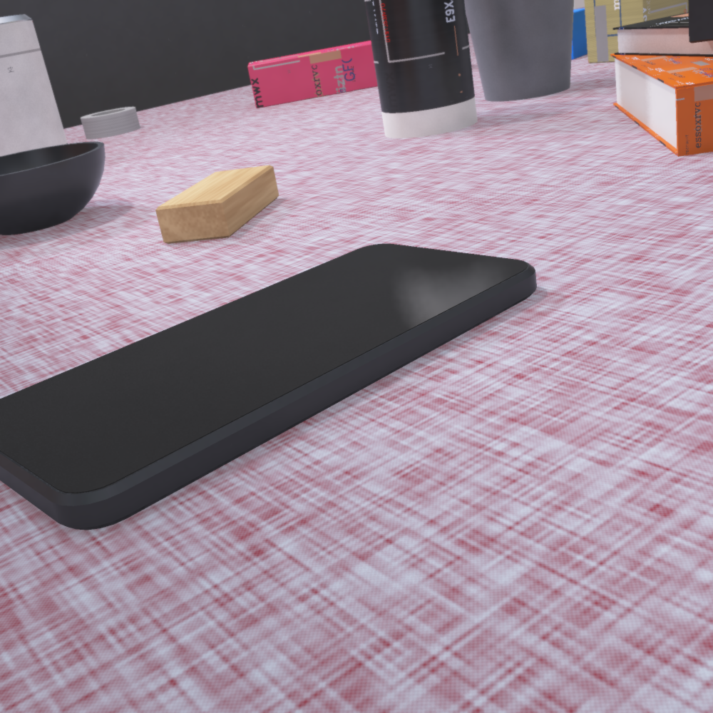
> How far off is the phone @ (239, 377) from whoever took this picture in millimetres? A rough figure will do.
207 millimetres.
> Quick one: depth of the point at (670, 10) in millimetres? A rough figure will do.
680 millimetres.
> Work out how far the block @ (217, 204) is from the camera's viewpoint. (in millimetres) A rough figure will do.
365 millimetres.
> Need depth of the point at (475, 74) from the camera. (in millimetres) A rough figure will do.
778 millimetres.
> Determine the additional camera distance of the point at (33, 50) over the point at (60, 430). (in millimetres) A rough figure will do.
485 millimetres.
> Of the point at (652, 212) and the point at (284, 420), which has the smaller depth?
The point at (284, 420).
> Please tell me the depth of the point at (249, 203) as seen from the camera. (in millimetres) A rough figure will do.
392 millimetres.
